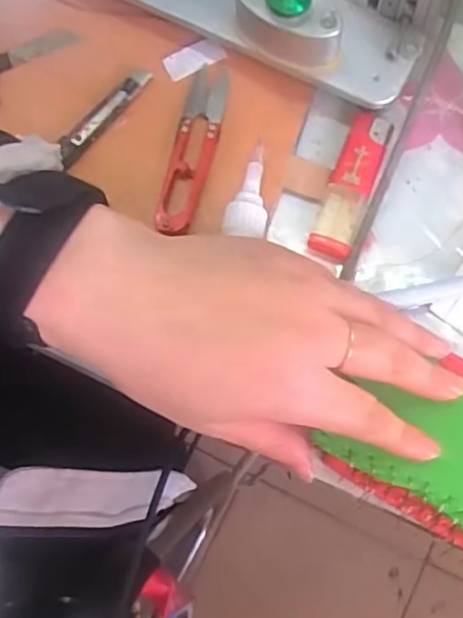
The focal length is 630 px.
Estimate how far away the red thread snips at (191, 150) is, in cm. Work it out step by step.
Endpoints: (215, 65), (171, 235)
Actual size ≈ 9.8 cm
Apparent size = √((215 − 171)² + (235 − 65)²) = 176 px
Distance = focal length × actual size / apparent size = 630 × 9.8 / 176 = 35.1 cm
